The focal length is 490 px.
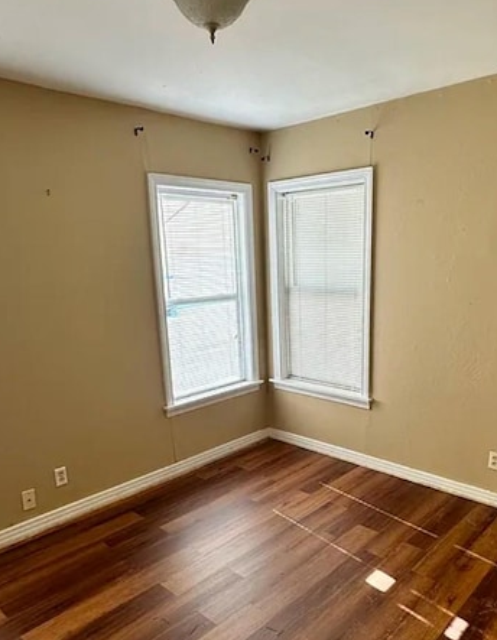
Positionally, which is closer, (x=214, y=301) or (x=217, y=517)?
(x=217, y=517)

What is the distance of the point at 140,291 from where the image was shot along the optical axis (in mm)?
3251

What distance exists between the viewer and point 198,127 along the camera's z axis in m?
3.56

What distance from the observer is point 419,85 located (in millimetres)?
2895

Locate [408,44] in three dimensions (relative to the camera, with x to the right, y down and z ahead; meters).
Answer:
(0.72, -1.18, 2.34)

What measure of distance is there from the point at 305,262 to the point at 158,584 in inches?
95.9

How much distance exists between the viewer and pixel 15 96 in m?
2.73

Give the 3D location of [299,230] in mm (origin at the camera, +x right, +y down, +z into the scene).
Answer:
(397, -623, 3786)

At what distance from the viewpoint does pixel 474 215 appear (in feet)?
9.17

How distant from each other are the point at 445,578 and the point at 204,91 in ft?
9.38

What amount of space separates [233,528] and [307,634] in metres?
0.94

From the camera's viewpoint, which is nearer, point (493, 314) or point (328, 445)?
point (493, 314)

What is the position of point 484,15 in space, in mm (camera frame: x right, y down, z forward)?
(927, -1153, 2062)

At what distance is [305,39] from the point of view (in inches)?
90.0

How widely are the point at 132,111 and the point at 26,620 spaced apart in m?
2.81

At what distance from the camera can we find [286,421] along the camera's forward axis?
4041mm

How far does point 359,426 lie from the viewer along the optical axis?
3.50 meters

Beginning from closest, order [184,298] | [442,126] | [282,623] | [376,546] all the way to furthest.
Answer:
[282,623] < [376,546] < [442,126] < [184,298]

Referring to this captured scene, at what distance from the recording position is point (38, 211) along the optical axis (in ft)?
9.21

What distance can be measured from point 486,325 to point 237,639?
6.92 ft

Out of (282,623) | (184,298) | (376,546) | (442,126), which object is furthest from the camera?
(184,298)

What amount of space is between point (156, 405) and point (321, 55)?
7.31 ft

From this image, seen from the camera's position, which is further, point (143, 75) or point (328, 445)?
point (328, 445)
